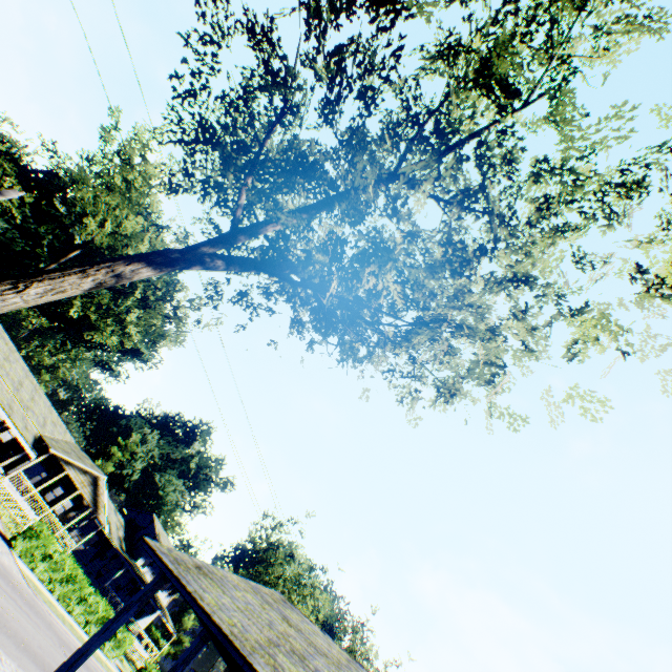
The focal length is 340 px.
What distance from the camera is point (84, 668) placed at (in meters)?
19.8

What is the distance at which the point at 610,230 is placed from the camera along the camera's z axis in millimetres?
8141

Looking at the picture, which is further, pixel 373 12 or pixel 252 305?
pixel 252 305

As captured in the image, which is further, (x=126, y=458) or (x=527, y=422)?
(x=126, y=458)

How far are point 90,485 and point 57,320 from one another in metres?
37.0

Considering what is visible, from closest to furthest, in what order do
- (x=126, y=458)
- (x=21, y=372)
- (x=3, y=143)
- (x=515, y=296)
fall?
(x=515, y=296) < (x=21, y=372) < (x=3, y=143) < (x=126, y=458)

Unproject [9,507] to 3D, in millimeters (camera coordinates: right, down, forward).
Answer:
(-29049, 15296, 29938)

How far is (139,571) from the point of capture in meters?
43.0

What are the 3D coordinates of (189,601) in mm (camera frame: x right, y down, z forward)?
(-2702, 4892, 6199)

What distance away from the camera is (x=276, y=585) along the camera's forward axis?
150 ft

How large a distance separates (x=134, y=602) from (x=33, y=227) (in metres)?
57.6

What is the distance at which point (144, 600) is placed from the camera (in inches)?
275

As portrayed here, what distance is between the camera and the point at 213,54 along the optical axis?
5707mm

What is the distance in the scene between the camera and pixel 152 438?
68.8 m

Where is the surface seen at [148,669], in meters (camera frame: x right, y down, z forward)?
(-16.61, 29.55, 29.78)

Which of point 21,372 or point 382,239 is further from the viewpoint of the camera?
point 21,372

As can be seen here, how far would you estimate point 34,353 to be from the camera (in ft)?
245

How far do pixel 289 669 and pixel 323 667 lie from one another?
1848mm

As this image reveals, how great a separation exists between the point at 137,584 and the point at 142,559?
340cm

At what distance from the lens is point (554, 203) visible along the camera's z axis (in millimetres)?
8438

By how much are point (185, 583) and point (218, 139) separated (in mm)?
8997

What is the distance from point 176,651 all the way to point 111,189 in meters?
82.5

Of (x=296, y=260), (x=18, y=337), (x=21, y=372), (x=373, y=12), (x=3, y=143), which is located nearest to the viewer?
(x=373, y=12)
